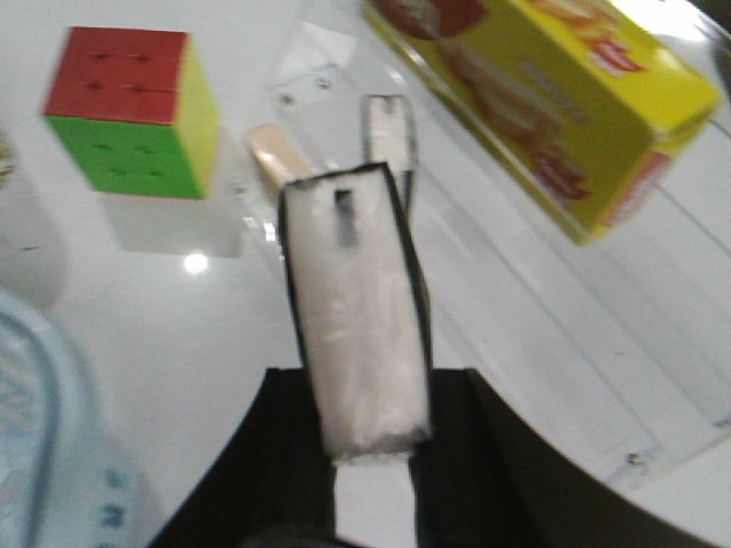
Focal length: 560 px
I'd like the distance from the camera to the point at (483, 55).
About 0.277 m from the camera.
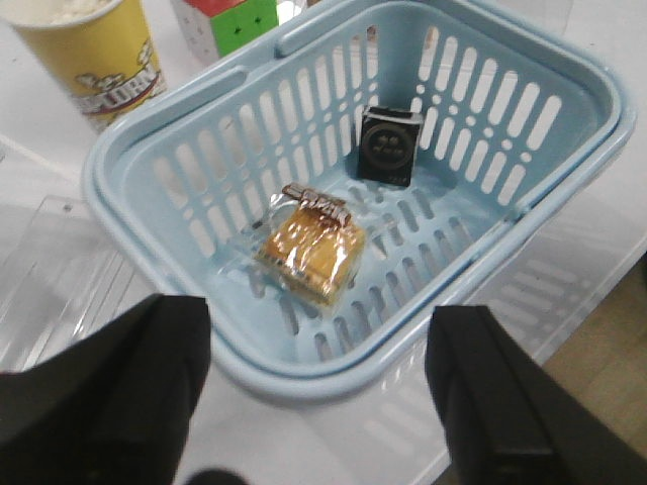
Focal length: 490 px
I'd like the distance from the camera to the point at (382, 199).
About 0.496 m from the camera.
